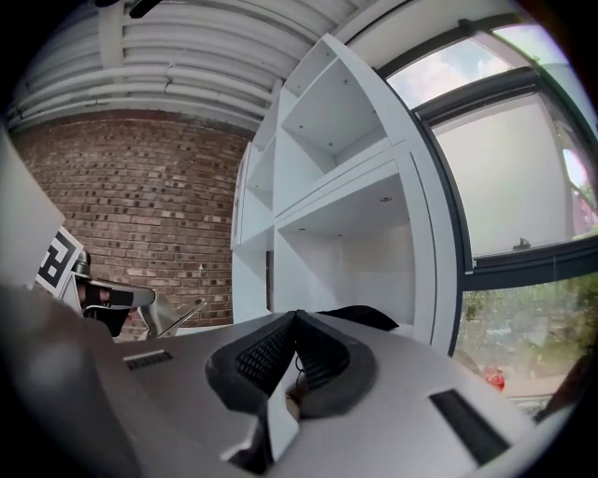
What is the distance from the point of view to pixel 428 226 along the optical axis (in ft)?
0.286

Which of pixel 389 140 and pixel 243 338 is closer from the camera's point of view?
pixel 243 338

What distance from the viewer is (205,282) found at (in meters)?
0.859

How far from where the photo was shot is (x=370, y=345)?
0.188 feet

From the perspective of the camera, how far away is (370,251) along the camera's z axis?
44.8cm

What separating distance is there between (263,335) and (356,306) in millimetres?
330

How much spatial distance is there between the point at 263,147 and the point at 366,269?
0.880m

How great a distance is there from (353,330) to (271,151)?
1.860 ft

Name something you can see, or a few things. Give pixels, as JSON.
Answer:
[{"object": "dark-framed glass window", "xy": [523, 158]}]

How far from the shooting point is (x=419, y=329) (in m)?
0.082

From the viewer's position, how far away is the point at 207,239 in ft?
2.986

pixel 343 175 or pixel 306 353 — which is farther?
pixel 343 175

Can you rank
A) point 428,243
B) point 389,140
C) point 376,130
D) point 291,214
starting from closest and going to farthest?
point 428,243 → point 389,140 → point 291,214 → point 376,130

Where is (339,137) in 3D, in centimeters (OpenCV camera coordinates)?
(13.9, -35.2, 40.3)

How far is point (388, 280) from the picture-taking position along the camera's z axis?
0.389 m

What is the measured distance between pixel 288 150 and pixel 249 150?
543mm

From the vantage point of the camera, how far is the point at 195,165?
0.894 meters

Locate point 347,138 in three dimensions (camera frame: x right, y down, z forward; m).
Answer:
(0.166, -0.352, 0.404)
